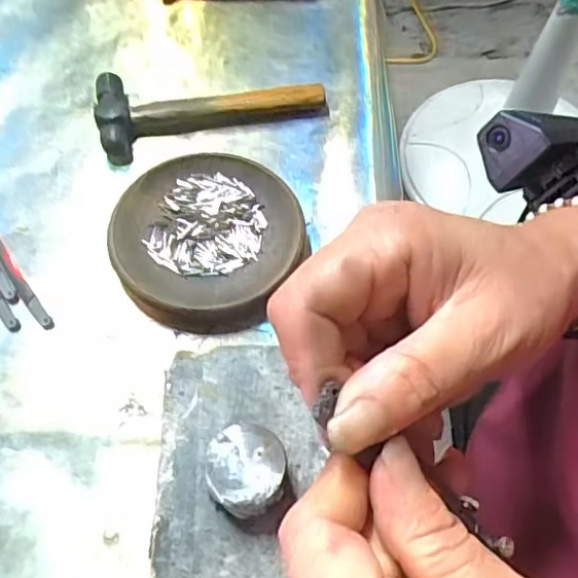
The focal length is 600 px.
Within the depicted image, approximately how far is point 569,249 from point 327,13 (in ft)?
1.102

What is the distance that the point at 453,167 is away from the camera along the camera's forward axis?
3.515 feet

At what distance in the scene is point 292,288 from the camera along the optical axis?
6.91 inches

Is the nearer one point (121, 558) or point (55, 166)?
point (121, 558)

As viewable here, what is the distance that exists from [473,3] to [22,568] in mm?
1417

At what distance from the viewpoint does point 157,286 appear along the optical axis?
34.1 centimetres

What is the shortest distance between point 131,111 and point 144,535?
0.266 m

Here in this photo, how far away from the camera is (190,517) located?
0.260m

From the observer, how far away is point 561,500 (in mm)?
289

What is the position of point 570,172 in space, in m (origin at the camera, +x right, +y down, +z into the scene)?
(0.124, -0.051, 0.263)

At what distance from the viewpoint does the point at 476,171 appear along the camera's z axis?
41.84 inches

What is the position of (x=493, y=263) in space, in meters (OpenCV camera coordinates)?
(0.063, -0.008, 0.184)

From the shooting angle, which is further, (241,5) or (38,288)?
(241,5)

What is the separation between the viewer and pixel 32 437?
0.310m

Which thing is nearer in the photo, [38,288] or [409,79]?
[38,288]

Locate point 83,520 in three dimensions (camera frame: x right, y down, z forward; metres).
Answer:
(-0.101, 0.114, 0.294)

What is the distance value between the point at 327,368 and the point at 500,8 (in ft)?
4.665

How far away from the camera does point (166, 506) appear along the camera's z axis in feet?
0.859

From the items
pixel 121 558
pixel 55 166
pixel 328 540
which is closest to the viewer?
pixel 328 540

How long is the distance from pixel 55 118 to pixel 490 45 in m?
1.126

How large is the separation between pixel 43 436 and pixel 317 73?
305 millimetres

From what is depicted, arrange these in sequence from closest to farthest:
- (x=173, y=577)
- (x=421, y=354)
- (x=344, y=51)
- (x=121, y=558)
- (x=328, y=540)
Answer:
(x=328, y=540), (x=421, y=354), (x=173, y=577), (x=121, y=558), (x=344, y=51)

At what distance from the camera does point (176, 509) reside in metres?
0.261
